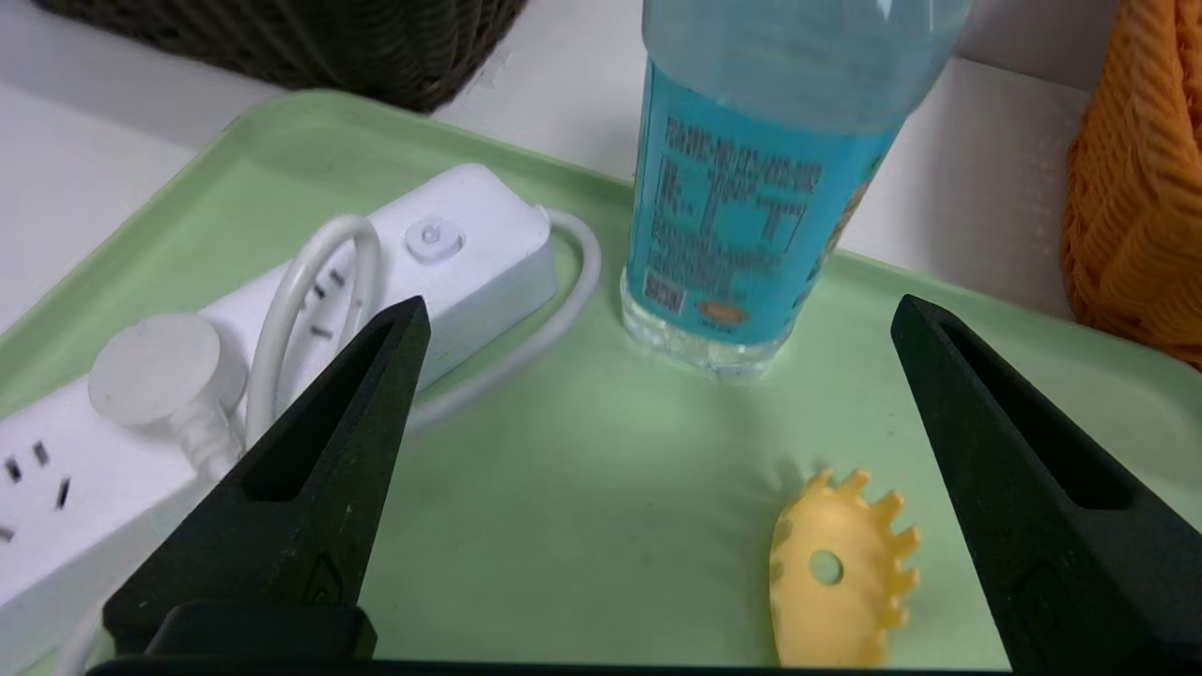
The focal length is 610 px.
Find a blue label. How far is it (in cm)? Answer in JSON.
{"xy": [748, 184], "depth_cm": 13.0}
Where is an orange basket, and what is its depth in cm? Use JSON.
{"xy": [1132, 205], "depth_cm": 18.0}
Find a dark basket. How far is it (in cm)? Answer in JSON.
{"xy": [394, 50], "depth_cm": 23.0}
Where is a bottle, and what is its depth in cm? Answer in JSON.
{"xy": [791, 81], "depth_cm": 10.8}
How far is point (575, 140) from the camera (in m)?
0.27
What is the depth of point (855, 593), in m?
0.16
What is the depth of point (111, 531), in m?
0.14
